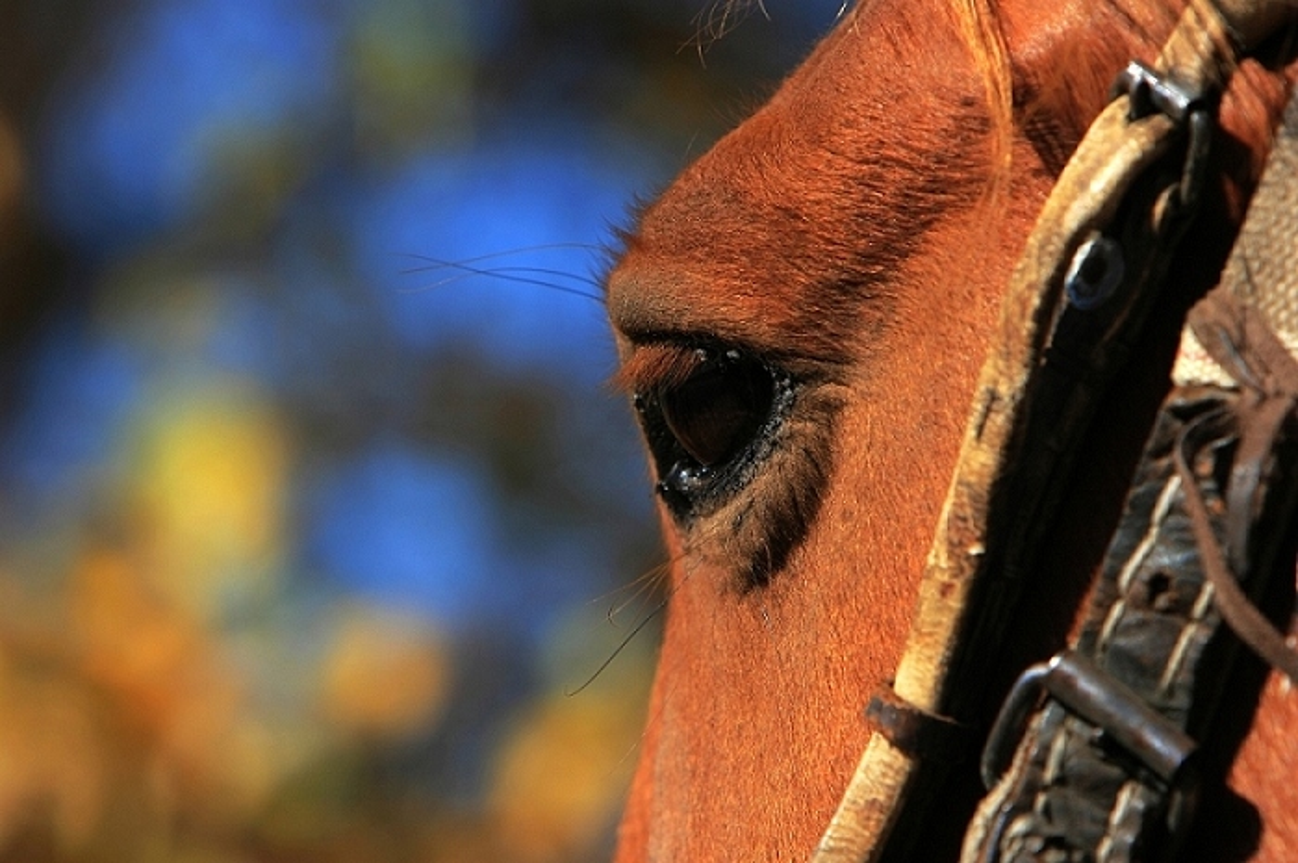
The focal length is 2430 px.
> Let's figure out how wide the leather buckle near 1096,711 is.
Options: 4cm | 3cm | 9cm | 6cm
4cm
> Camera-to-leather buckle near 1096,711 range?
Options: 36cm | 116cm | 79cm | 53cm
53cm
